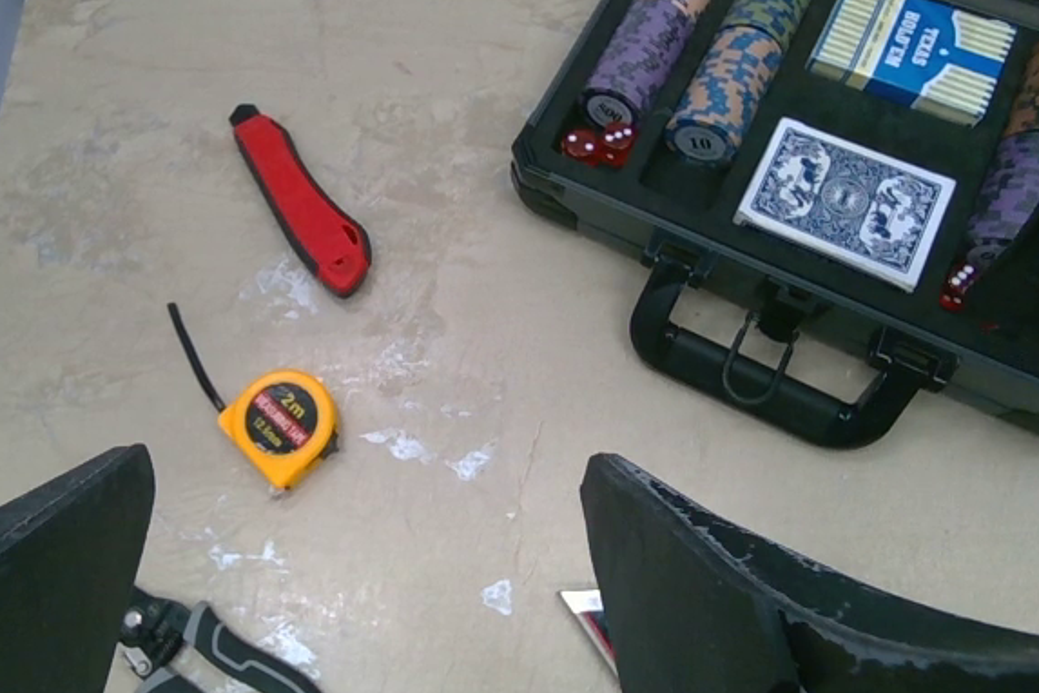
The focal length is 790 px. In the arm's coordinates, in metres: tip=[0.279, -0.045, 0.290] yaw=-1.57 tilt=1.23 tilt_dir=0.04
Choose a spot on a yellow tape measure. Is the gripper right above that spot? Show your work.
Yellow tape measure: pixel (280, 418)
Going straight down, the gripper lands at: (446, 588)
Gap right in the picture ≈ -0.088 m
Gap up in the picture ≈ 0.086 m
Picture right, in the arm's axes = (cos(yaw), sin(yaw)) = (cos(-1.57), sin(-1.57)) = (0.001, -1.000)
Picture up, in the arm's axes = (-sin(yaw), cos(yaw)) = (1.000, 0.001)
Move = gap right * picture right + gap up * picture up = -0.088 * (0.001, -1.000) + 0.086 * (1.000, 0.001) = (0.086, 0.088) m
Goal = tip + move = (0.279, -0.045) + (0.086, 0.088) = (0.365, 0.043) m
Distance to move = sqrt(0.086^2 + 0.088^2) = 0.123 m
Lined up (within 0.02 m)? 0.123 >= 0.02, so no
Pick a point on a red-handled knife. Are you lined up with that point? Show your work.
Red-handled knife: pixel (329, 240)
Going straight down, the gripper lands at: (446, 588)
Gap right in the picture ≈ -0.064 m
Gap up in the picture ≈ 0.192 m
Picture right, in the arm's axes = (cos(yaw), sin(yaw)) = (cos(-1.57), sin(-1.57)) = (0.001, -1.000)
Picture up, in the arm's axes = (-sin(yaw), cos(yaw)) = (1.000, 0.001)
Move = gap right * picture right + gap up * picture up = -0.064 * (0.001, -1.000) + 0.192 * (1.000, 0.001) = (0.192, 0.064) m
Goal = tip + move = (0.279, -0.045) + (0.192, 0.064) = (0.471, 0.019) m
Distance to move = sqrt(0.192^2 + 0.064^2) = 0.202 m
Lined up (within 0.02 m)? 0.202 >= 0.02, so no
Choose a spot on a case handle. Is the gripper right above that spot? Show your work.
Case handle: pixel (793, 405)
Going straight down, the gripper lands at: (446, 588)
Gap right in the picture ≈ 0.182 m
Gap up in the picture ≈ 0.087 m
Picture right, in the arm's axes = (cos(yaw), sin(yaw)) = (cos(-1.57), sin(-1.57)) = (0.001, -1.000)
Picture up, in the arm's axes = (-sin(yaw), cos(yaw)) = (1.000, 0.001)
Move = gap right * picture right + gap up * picture up = 0.182 * (0.001, -1.000) + 0.087 * (1.000, 0.001) = (0.087, -0.182) m
Goal = tip + move = (0.279, -0.045) + (0.087, -0.182) = (0.366, -0.227) m
Distance to move = sqrt(0.087^2 + (-0.182)^2) = 0.202 m
Lined up (within 0.02 m)? 0.202 >= 0.02, so no
